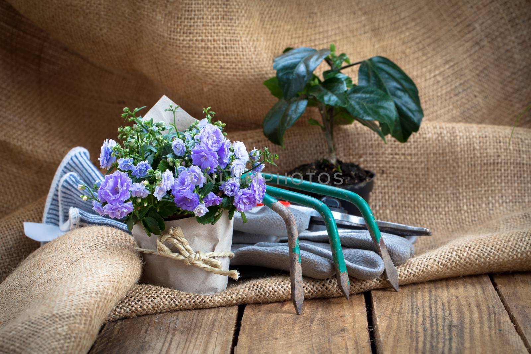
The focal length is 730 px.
[request] how wide the brown paper wrapping seen at 180,269 is? Answer in a sentence.
[reply] The span of the brown paper wrapping seen at 180,269 from edge to edge is 8.5cm.
[request] Give the depth of the brown paper wrapping seen at 180,269 relative to the camera. Answer in a sentence.
[reply] The camera is separated from the brown paper wrapping seen at 180,269 by 67.3cm.
[request] How long is the twine bow seen at 189,253 please? Answer in a sentence.
[reply] Physically, the twine bow seen at 189,253 is about 9.4cm in length.
[request] Taking depth into account, what's the distance between the gardening glove seen at 323,254 and the twine bow seen at 189,253? Answer in a sentence.
[reply] The distance separating the gardening glove seen at 323,254 and the twine bow seen at 189,253 is roughly 13.5cm.
[request] Report the longest visible dimension of the bouquet of purple flower seen at 176,173. Answer in a sentence.
[reply] At full length, the bouquet of purple flower seen at 176,173 measures close to 17.1cm.
